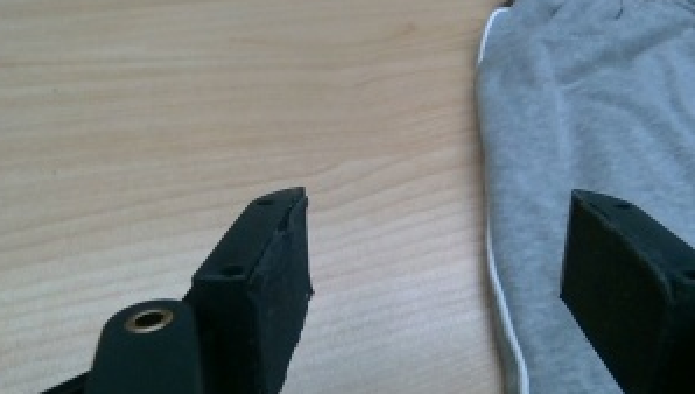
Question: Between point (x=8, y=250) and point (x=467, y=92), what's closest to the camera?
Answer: point (x=8, y=250)

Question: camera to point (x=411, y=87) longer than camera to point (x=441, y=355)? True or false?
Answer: true

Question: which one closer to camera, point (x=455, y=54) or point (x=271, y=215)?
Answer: point (x=271, y=215)

